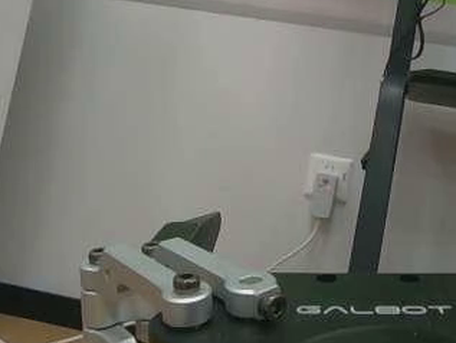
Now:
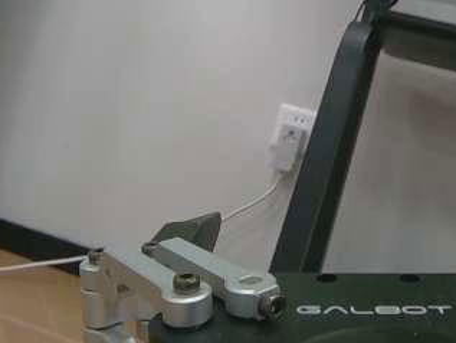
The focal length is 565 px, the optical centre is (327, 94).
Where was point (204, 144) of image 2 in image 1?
[240, 199]
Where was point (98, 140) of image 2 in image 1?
[134, 204]
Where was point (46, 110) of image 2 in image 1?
[78, 179]
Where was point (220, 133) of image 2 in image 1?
[255, 186]
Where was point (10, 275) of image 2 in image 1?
out of view
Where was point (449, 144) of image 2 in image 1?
out of view
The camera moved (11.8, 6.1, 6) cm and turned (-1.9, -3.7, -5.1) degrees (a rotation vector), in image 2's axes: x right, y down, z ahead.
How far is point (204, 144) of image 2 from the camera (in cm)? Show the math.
Match in image 1: (240, 199)
Lens distortion: small
With the camera's turn undone = (240, 199) rotated by (1.9, 3.7, 5.1) degrees = (269, 173)
Shift in x = 269 − 204 = 65 px
Pixels from centre = 269 − 327 = -58 px
Depth = (focal length × move right − pixels from centre × move ahead) ÷ shift = (565 × 11.8 − (-58) × 6) ÷ 65 = (6667 − (-348)) ÷ 65 = 7015 ÷ 65 = 107.9 cm
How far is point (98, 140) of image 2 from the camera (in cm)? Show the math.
Match in image 1: (134, 204)
Lens distortion: small
With the camera's turn undone = (134, 204) rotated by (1.9, 3.7, 5.1) degrees = (167, 167)
Shift in x = 167 − 98 = 69 px
Pixels from centre = 167 − 327 = -160 px
Depth = (focal length × move right − pixels from centre × move ahead) ÷ shift = (565 × 11.8 − (-160) × 6) ÷ 69 = (6667 − (-960)) ÷ 69 = 7627 ÷ 69 = 110.5 cm
